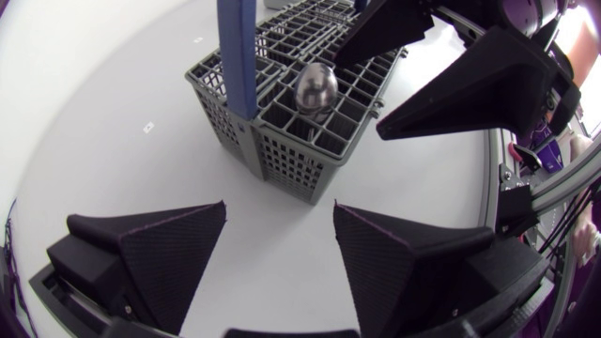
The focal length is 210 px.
The z-distance from the camera to the spoon near (316, 86) is 120mm.
Depth-wise, of point (226, 182) and point (231, 84), the nearer is point (231, 84).
The nearer to the camera, of point (463, 107) and point (220, 240), is point (463, 107).
Looking at point (330, 309) and point (424, 107), the camera sits closer to point (424, 107).
The distance from the camera to point (438, 128) is 74mm.
